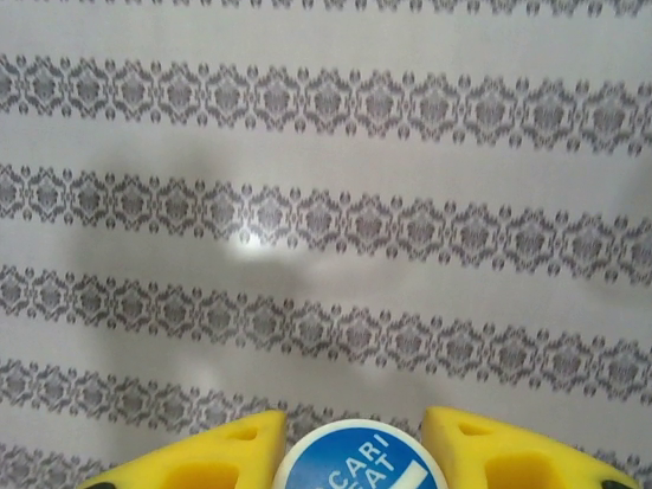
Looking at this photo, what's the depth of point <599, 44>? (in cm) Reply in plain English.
From the viewpoint of this photo, point <599, 44> is 46.5 cm away.
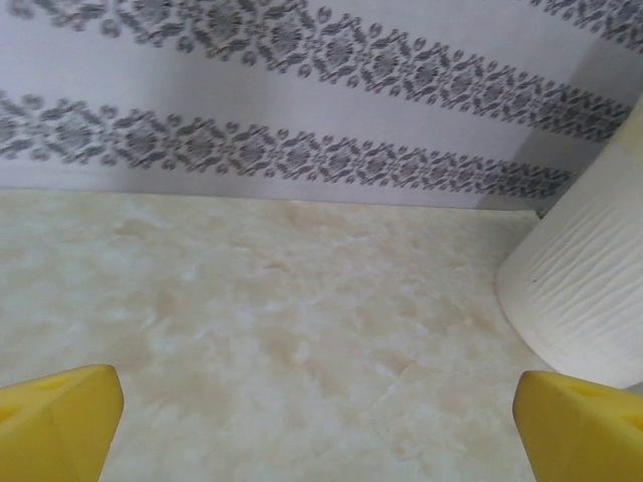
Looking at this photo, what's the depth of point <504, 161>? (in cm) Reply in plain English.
From the viewpoint of this photo, point <504, 161> is 63.8 cm away.
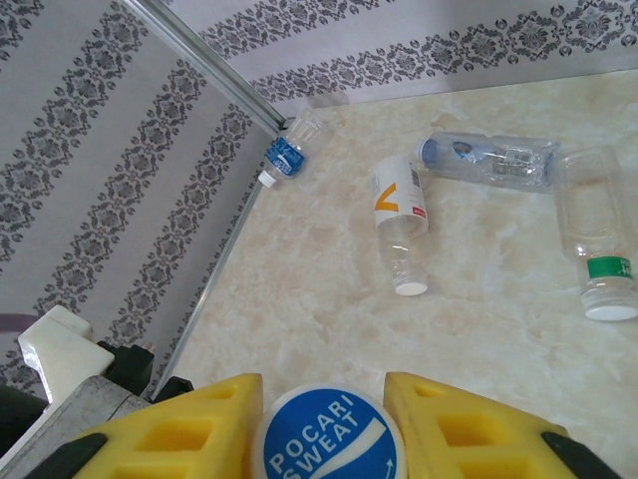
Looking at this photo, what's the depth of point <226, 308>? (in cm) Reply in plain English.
From the viewpoint of this photo, point <226, 308> is 71.9 cm away.
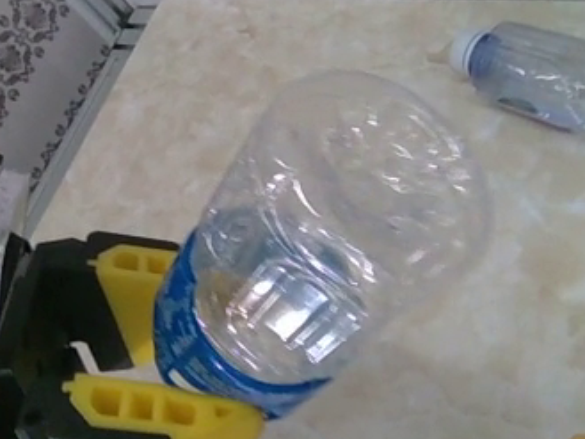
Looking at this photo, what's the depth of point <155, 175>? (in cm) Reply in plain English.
From the viewpoint of this photo, point <155, 175> is 65.9 cm away.
